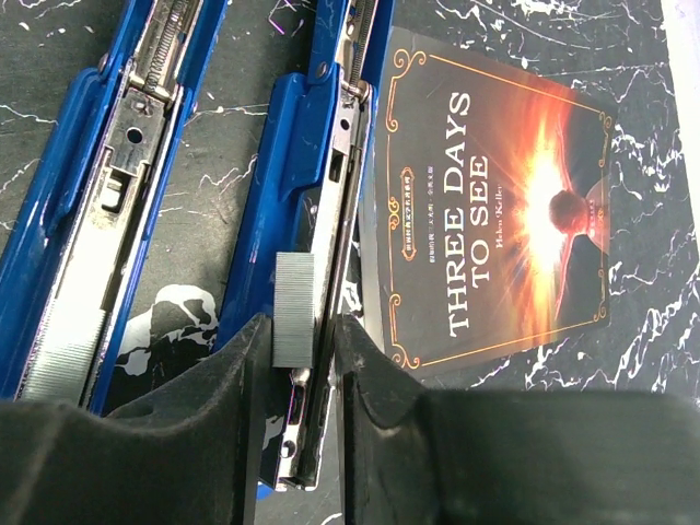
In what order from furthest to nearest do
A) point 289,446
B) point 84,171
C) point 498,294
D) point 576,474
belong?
point 498,294
point 289,446
point 84,171
point 576,474

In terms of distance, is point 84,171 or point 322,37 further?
point 322,37

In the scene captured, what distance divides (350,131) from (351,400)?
108 mm

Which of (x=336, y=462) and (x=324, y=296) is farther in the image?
(x=336, y=462)

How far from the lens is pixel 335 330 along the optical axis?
13.7 cm

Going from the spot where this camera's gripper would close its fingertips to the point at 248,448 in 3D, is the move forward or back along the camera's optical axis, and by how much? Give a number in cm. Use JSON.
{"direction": "back", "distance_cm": 4.6}

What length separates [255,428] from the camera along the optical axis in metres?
0.112

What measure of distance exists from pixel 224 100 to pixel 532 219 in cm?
17.8

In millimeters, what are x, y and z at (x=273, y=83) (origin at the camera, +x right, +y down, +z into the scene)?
(-29, -67, 177)

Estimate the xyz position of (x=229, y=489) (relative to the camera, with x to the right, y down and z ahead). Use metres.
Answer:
(-0.021, 0.040, 0.082)

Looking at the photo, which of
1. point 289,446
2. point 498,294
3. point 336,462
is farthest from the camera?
point 498,294

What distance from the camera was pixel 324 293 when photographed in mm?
154

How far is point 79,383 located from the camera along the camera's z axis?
4.19 inches

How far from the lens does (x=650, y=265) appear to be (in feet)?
1.301

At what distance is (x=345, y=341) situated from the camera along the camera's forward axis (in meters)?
0.115

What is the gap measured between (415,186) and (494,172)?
0.192 ft

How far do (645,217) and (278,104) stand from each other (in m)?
0.350

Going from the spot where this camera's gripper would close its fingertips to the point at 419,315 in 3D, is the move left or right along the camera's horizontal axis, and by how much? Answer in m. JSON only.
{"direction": "right", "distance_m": 0.045}

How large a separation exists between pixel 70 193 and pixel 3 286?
0.105 feet

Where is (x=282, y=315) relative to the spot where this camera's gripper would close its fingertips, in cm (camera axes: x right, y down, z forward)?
(-0.5, -0.3, -0.6)

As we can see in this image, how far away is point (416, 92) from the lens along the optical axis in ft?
0.655

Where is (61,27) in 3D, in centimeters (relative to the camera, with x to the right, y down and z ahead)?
(-8.3, -6.8, 13.2)

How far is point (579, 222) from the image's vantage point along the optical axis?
298 millimetres

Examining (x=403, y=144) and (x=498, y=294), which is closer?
(x=403, y=144)

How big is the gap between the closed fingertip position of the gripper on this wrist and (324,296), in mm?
12

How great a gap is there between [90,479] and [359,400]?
0.153 feet

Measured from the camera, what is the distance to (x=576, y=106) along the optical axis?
0.922ft
